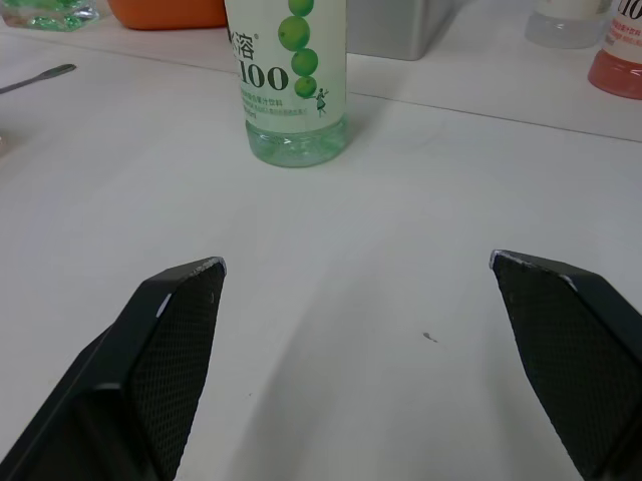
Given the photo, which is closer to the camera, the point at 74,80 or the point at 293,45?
the point at 293,45

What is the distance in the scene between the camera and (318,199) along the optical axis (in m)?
0.211

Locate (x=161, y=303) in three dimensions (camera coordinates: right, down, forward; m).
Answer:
(-0.028, 0.012, 0.069)

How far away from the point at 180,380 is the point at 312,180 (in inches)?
6.45

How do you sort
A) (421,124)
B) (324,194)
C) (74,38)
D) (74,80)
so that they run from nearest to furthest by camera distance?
(324,194) < (421,124) < (74,80) < (74,38)

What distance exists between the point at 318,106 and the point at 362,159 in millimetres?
42

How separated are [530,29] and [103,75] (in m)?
0.389

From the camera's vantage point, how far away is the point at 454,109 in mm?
279

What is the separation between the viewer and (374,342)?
5.79 inches

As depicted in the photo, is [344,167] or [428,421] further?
[344,167]

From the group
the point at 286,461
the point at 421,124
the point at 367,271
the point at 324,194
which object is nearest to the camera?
the point at 286,461

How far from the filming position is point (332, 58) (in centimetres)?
20.4

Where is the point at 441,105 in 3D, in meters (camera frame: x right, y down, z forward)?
(0.087, -0.095, 0.283)

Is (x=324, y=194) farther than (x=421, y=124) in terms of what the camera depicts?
No

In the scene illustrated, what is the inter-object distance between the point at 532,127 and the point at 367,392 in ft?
0.711

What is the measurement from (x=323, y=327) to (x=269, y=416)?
3.9 cm

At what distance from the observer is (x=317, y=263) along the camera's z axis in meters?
0.177

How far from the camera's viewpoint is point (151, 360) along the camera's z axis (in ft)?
0.204

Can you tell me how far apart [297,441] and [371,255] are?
85 millimetres

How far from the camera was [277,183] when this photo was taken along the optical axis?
22.2 centimetres

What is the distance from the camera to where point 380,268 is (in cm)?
17.3

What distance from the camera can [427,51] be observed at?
35.7 cm

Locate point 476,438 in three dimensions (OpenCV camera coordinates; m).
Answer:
(0.047, 0.061, 0.118)
